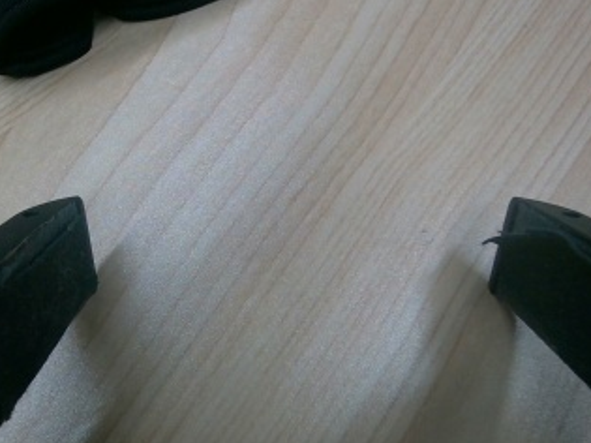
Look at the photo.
> Can you see whether the spot at (526, 102) or the spot at (469, 338) is farther from the camera? Answer in JSON.
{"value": "spot at (526, 102)"}
> If I drew a straight line from the spot at (469, 338) to the spot at (393, 141), how long would it be? Give it in m. Round it. Answer in JSON.
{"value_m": 0.05}
> depth from camera for the spot at (106, 128)
Give it in m. Round it. Answer in JSON.
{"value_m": 0.11}
> What is the depth value of the spot at (393, 141)? Give it in m. Round it. Answer in JSON.
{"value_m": 0.11}
> Depth of the spot at (62, 314) from the viewer? Give it in m. Round it. Answer in JSON.
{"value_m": 0.07}
